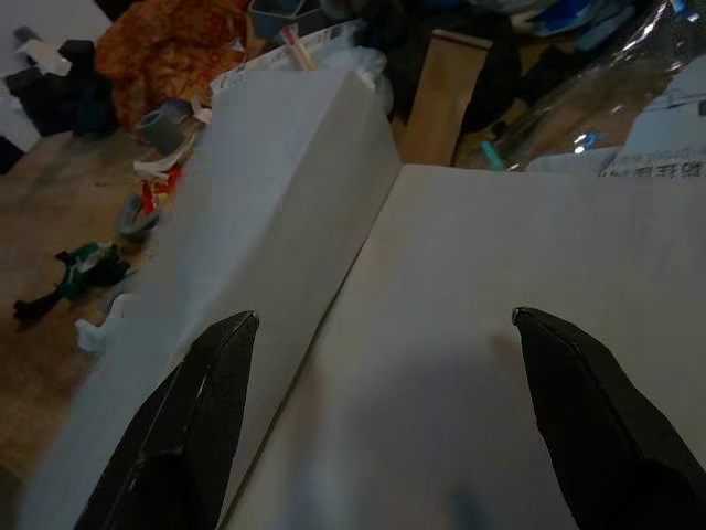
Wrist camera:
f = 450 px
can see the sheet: Yes
